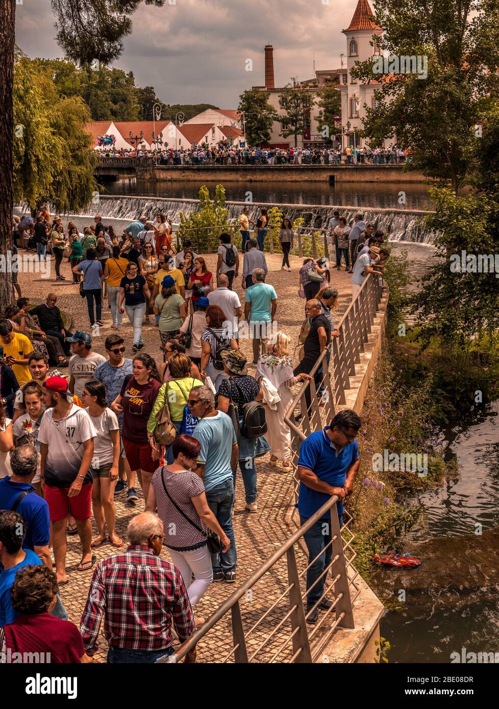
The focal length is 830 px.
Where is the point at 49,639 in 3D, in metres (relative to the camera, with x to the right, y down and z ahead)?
(-0.94, 1.34, 3.88)

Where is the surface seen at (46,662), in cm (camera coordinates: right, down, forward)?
(-96, 146, 391)

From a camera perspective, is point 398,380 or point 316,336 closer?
point 316,336

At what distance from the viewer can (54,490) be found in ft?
21.1

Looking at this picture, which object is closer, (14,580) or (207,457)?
(14,580)

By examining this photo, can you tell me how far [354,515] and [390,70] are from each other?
50.0 feet

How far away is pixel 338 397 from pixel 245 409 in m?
3.52

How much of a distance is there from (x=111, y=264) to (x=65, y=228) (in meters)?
26.3

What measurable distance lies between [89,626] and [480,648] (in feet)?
17.5

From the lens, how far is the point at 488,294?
1557 centimetres

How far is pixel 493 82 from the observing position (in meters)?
20.4

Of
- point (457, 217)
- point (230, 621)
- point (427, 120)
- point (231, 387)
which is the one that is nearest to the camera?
point (230, 621)

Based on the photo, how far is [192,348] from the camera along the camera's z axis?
416 inches

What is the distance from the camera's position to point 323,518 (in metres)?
5.91

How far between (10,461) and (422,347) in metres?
12.2

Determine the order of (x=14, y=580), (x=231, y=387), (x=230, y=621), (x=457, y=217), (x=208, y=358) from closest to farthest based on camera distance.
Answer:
1. (x=14, y=580)
2. (x=230, y=621)
3. (x=231, y=387)
4. (x=208, y=358)
5. (x=457, y=217)

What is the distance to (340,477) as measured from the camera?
585 centimetres

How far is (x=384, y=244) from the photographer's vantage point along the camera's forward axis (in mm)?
20547

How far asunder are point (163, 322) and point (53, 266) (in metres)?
13.4

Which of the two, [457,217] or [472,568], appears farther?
[457,217]

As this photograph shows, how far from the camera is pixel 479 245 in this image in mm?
15422

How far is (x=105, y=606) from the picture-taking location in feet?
13.7

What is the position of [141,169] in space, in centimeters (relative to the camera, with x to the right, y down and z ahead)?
(-979, -1670, 7456)
